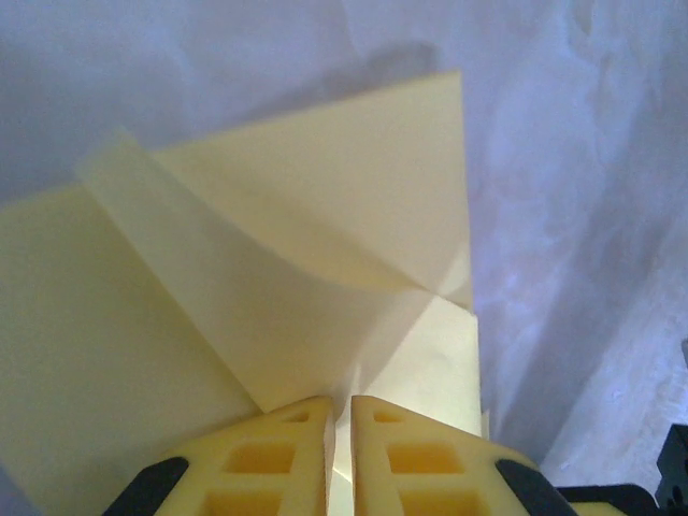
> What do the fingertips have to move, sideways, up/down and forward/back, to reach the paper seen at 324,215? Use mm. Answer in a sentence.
The arm brings its fingertips to the paper seen at 324,215 by translating the gripper 3 mm to the left, 44 mm up and 8 mm forward.
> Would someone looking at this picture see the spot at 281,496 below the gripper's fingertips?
Yes.
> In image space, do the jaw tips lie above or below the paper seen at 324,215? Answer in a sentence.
In the picture, the jaw tips are below the paper seen at 324,215.
